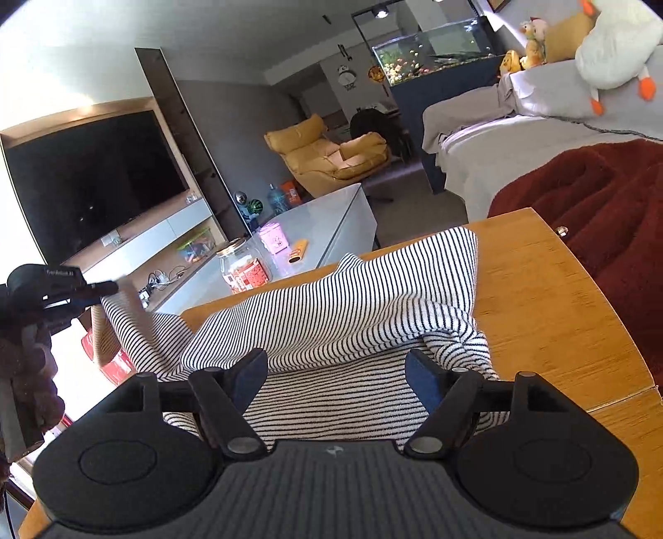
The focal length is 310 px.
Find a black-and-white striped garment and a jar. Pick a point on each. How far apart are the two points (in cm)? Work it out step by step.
Black-and-white striped garment: pixel (342, 380), depth ≈ 19.4 cm
Jar: pixel (245, 272), depth ≈ 77.0 cm
Offset in the image plane ≈ 25.1 cm
Depth offset = 77.0 - 19.4 = 57.6 cm
Distance = √(offset in the image plane² + depth offset²) = √(25.1² + 57.6²) = 62.8 cm
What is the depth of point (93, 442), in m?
0.042
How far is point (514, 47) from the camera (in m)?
1.383
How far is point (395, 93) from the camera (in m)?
1.886
